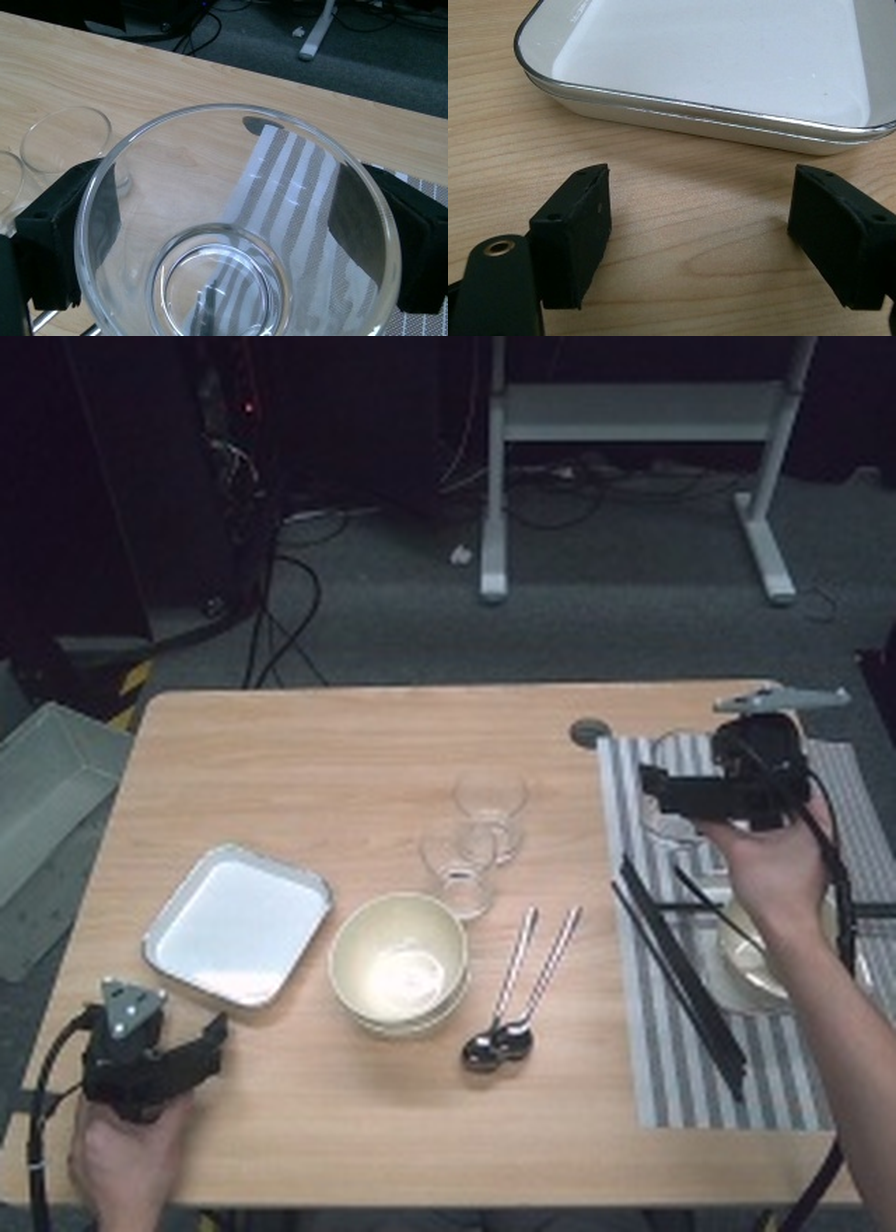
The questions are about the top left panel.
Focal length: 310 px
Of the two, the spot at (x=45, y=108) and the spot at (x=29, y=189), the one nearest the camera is the spot at (x=29, y=189).
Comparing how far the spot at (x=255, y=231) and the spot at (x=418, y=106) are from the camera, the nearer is the spot at (x=255, y=231).
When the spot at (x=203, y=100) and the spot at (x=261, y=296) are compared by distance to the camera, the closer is the spot at (x=261, y=296).
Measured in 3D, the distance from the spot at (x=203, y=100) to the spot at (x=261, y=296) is 29.3 cm.
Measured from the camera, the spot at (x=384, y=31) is 158.8 cm away.
